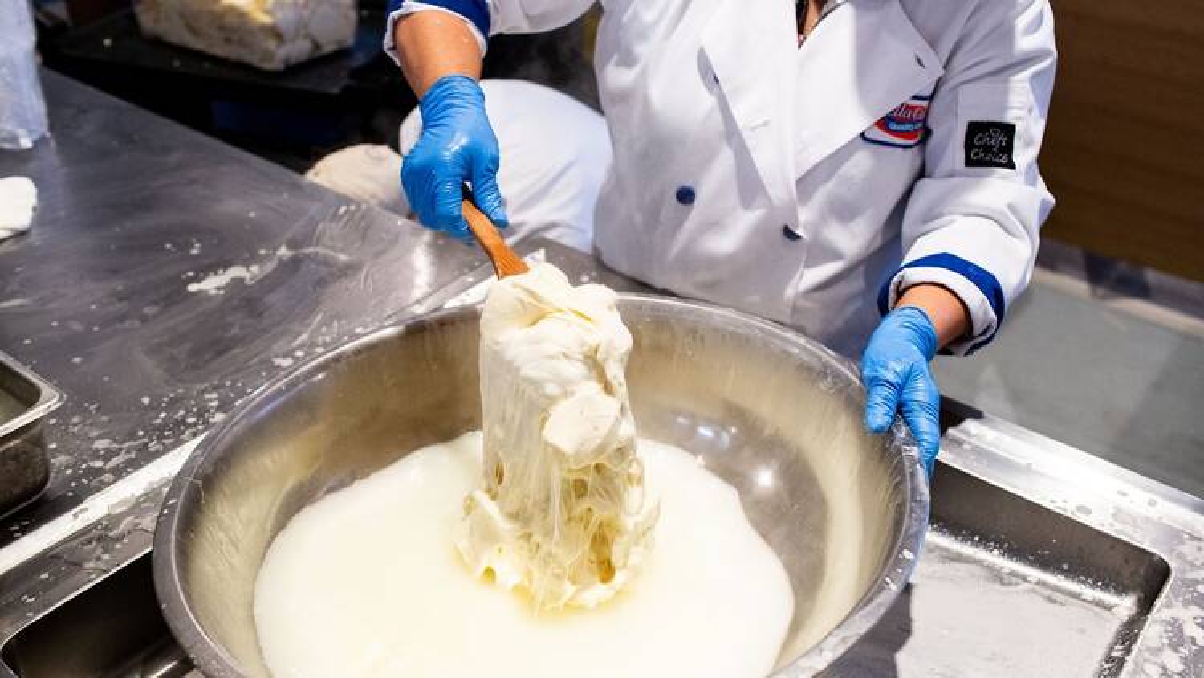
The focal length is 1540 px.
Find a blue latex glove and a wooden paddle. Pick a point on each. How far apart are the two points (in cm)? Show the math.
Blue latex glove: pixel (904, 379), depth ≈ 155.0 cm
Wooden paddle: pixel (492, 240), depth ≈ 163.3 cm
Gap across the image ≈ 44.6 cm
Depth gap = 163.3 - 155.0 = 8.3 cm
Total distance = √(gap across the image² + depth gap²) = √(44.6² + 8.3²) = 45.4 cm
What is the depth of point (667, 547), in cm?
156.9
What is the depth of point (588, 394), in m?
1.453
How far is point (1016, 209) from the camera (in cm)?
176.3
